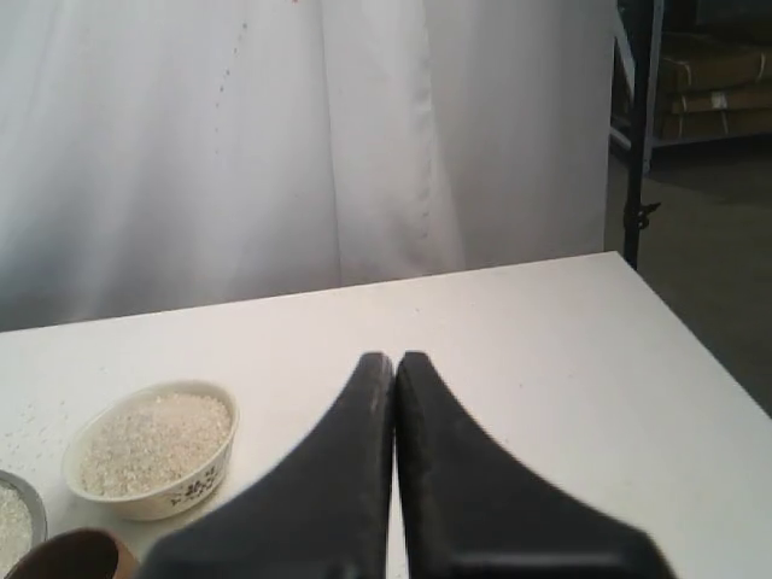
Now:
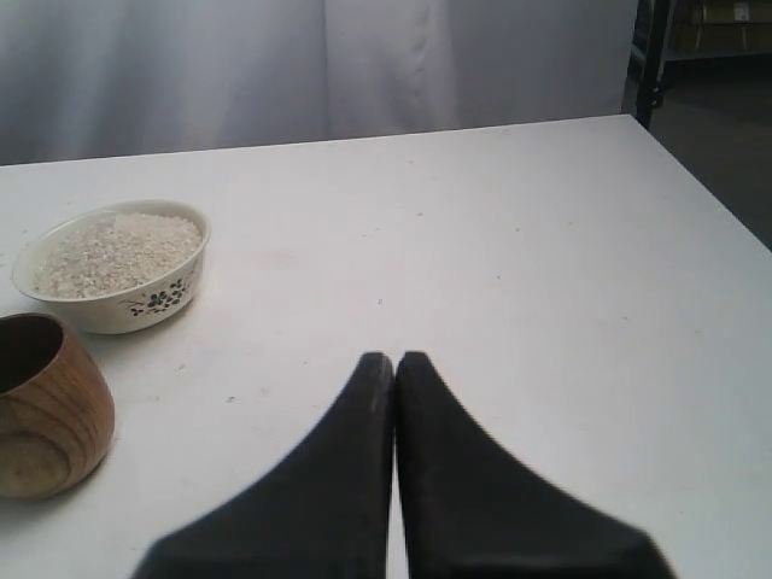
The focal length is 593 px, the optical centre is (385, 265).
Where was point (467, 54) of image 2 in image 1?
[462, 194]
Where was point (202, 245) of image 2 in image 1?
[232, 429]
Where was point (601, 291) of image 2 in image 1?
[602, 452]
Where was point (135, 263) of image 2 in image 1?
[173, 455]
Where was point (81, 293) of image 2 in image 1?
[125, 488]
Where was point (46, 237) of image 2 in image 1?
[90, 427]
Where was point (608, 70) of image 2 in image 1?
[593, 199]
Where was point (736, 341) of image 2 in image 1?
[730, 505]
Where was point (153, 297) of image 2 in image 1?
[190, 487]
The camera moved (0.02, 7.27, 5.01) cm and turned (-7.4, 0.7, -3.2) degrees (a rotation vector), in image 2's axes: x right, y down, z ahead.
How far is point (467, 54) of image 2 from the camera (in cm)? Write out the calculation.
Same point in image 1: (462, 194)
Lens distortion: small
Corrected for the turn = (462, 194) rotated by (7.4, -0.7, 3.2) degrees = (462, 119)
Disparity in y = 119 − 54 = 65 px
Pixels from centre = 119 − 265 = -146 px
Depth = (focal length × move down − pixels from centre × move ahead) ÷ disparity = (593 × 7.27 − (-146) × 5.01) ÷ 65 = (4311.11 − (-731.46)) ÷ 65 = 5042.57 ÷ 65 = 77.6 cm
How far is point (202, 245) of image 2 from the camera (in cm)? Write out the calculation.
Same point in image 1: (232, 429)
Lens distortion: small
Corrected for the turn = (232, 429) rotated by (7.4, -0.7, 3.2) degrees = (222, 341)
Disparity in y = 341 − 245 = 96 px
Pixels from centre = 341 − 265 = 76 px
Depth = (focal length × move down − pixels from centre × move ahead) ÷ disparity = (593 × 7.27 − 76 × 5.01) ÷ 96 = (4311.11 − 380.76) ÷ 96 = 3930.35 ÷ 96 = 40.9 cm
